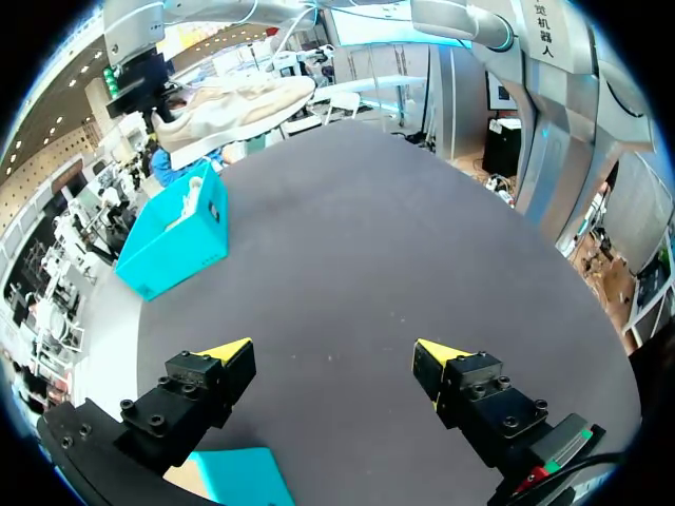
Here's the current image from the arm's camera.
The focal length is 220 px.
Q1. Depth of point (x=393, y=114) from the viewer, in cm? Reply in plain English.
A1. Maybe 306.5 cm.

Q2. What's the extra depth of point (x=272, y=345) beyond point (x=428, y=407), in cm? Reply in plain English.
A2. 10.3 cm.

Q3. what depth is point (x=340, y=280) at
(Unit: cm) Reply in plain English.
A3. Approximately 37.8 cm.

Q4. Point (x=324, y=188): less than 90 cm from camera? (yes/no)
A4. yes

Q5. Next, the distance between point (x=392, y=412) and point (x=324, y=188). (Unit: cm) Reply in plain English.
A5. Roughly 52.4 cm.

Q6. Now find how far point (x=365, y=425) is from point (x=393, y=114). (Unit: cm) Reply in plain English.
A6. roughly 396.9 cm

